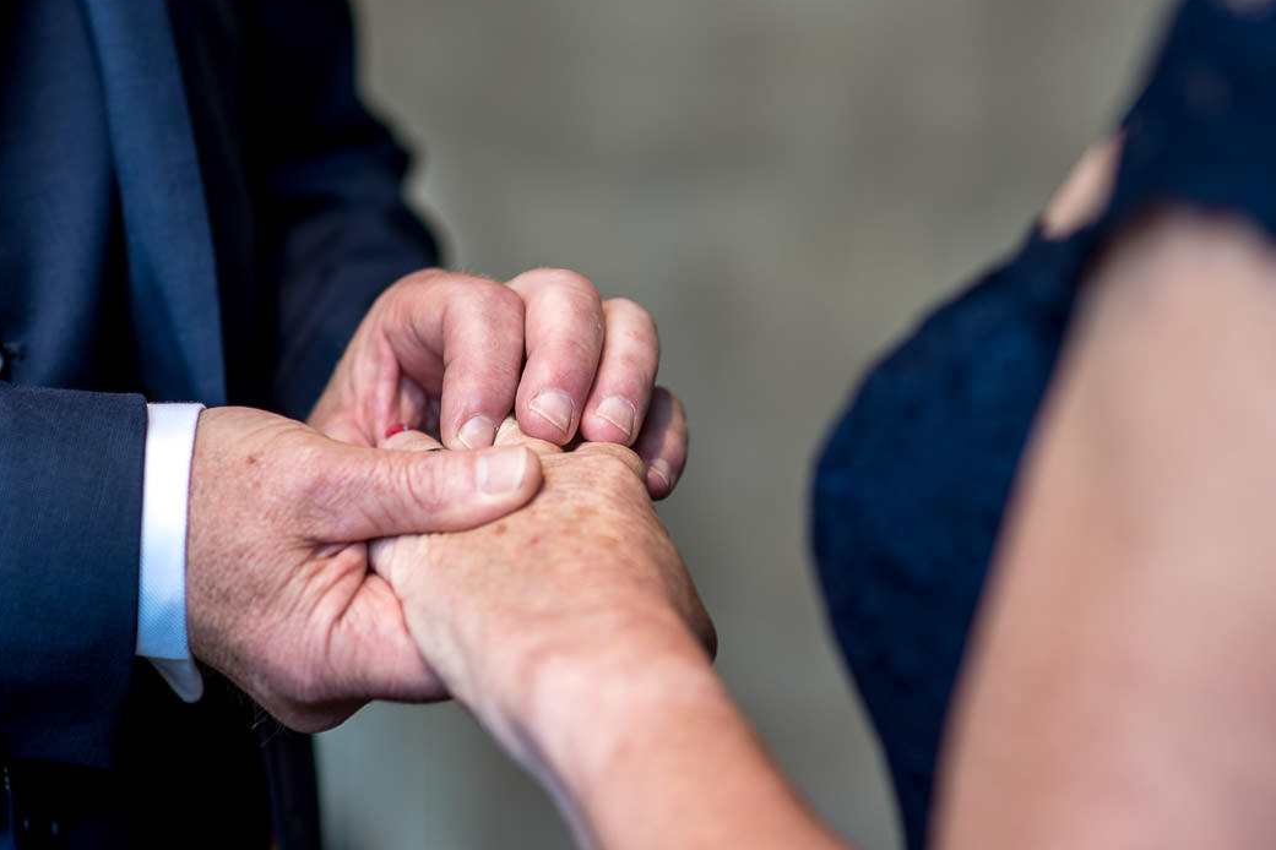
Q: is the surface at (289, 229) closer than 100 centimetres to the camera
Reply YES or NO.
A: YES
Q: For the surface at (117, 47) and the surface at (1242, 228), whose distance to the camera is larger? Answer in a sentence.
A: The surface at (117, 47) is the farther one.
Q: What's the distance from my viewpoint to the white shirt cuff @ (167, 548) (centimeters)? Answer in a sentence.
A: I'd say 51.9 centimetres.
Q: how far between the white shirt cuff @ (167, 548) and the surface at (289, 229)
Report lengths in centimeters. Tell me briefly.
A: Somewhere around 23.3 centimetres.
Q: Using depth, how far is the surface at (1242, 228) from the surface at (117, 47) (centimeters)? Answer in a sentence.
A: It comes to 38.9 centimetres.
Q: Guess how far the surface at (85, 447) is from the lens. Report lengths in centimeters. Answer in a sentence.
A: I'd estimate 51.2 centimetres.
